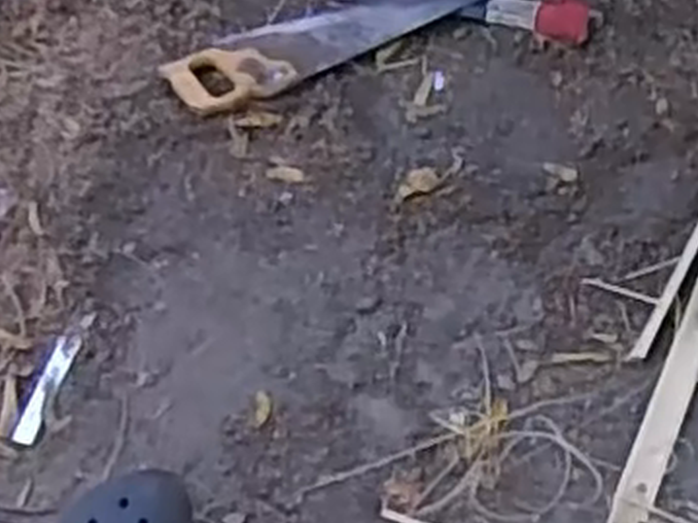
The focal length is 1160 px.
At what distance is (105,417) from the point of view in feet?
3.87

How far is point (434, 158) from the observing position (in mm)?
1320

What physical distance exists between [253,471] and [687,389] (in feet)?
1.34

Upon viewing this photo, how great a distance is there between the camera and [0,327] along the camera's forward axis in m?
1.26

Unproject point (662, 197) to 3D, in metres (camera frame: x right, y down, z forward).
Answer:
(0.346, -0.070, 1.252)

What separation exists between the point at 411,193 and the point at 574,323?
0.25m

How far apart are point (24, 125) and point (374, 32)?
430 mm

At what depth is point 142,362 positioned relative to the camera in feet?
3.98

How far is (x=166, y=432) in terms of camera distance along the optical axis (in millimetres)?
1155

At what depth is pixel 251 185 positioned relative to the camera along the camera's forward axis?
1.34m

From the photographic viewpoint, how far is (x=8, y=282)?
1.30 metres

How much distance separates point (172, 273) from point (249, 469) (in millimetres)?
262

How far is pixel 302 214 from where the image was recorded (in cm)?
130.2

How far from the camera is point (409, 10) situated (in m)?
1.44

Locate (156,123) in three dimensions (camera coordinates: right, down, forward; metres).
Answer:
(-0.223, -0.165, 1.407)

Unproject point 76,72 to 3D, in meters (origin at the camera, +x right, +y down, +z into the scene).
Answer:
(-0.332, -0.237, 1.485)
